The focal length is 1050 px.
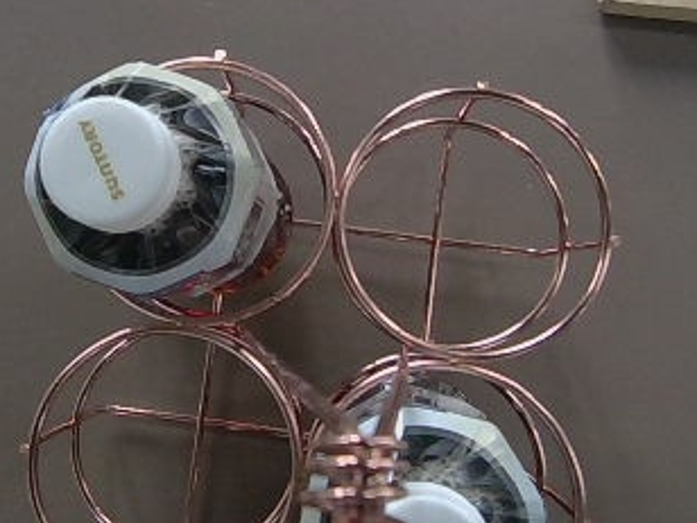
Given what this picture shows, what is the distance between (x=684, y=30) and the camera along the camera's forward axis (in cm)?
48.2

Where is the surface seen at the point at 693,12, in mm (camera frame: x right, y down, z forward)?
(151, -110, 471)

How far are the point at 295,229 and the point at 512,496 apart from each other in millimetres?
198

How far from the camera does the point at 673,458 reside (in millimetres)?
459

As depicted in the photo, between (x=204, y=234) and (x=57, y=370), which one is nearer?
(x=204, y=234)

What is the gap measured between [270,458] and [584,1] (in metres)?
0.246

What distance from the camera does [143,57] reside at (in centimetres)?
46.7

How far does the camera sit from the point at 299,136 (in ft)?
1.517

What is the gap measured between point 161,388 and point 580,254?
18.9 centimetres

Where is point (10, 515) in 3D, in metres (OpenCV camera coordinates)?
(-0.142, 0.106, 0.442)

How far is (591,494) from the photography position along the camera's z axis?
1.497ft

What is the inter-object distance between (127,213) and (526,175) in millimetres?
267

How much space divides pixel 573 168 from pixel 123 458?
0.758 ft

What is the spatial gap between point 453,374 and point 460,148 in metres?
0.098

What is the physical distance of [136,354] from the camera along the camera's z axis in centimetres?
45.2

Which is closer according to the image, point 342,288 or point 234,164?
point 234,164

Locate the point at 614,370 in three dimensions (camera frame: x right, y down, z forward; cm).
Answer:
(11.1, 4.5, 46.2)

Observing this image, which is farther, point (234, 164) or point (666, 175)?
point (666, 175)

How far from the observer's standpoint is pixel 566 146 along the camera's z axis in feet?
1.551

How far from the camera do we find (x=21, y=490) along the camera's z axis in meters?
0.443

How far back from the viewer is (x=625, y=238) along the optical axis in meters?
0.469
